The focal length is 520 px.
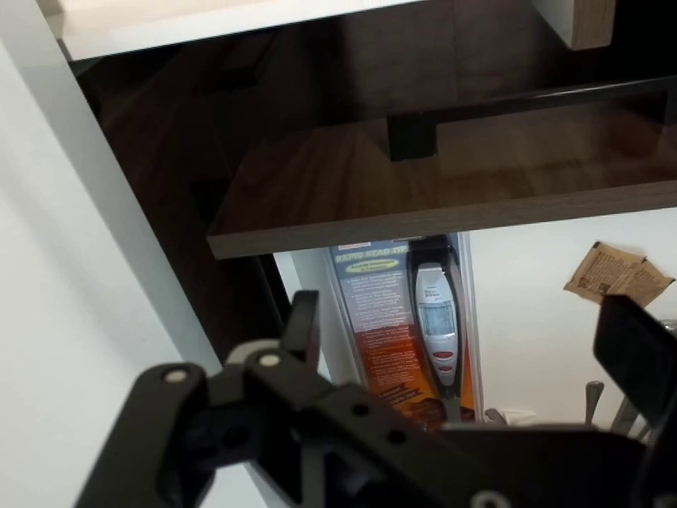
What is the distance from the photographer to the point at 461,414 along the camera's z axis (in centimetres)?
56.3

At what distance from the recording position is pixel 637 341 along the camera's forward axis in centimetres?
13.4

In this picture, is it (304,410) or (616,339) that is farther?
(616,339)

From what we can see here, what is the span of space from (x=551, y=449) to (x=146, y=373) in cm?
8.1

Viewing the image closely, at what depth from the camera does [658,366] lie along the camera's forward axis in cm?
12.5

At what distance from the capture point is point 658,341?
126mm

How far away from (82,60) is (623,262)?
444mm

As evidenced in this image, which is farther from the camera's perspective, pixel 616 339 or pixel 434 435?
pixel 616 339

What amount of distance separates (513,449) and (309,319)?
0.210ft

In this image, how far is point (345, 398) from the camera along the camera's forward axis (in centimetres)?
9.4

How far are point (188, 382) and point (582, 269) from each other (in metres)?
0.425

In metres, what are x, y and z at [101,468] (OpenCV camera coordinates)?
(-0.038, 0.034, 0.084)

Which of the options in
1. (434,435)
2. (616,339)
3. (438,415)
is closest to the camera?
(434,435)

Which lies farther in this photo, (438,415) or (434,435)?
(438,415)

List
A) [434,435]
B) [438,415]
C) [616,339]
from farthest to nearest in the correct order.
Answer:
[438,415]
[616,339]
[434,435]

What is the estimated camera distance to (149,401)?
0.101 metres

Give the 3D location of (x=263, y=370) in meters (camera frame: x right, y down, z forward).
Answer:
(-0.016, 0.025, 0.112)

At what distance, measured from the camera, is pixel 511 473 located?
3.27 inches

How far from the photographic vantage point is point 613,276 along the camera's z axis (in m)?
0.452

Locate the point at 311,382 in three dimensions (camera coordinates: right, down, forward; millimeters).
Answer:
(-5, 26, 105)

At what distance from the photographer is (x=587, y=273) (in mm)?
453

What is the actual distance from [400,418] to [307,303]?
6.2cm
